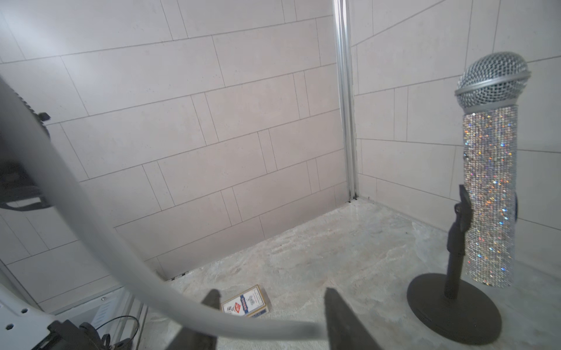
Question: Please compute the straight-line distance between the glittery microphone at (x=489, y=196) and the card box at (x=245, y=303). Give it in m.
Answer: 0.416

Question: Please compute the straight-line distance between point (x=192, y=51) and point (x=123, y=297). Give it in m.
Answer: 0.645

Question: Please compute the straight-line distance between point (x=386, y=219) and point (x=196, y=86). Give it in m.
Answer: 0.630

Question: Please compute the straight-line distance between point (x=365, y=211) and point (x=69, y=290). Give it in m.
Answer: 0.881

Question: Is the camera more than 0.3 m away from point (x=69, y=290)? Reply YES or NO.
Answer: YES.

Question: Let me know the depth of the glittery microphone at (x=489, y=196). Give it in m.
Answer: 0.206

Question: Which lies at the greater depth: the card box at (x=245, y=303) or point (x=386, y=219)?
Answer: point (x=386, y=219)

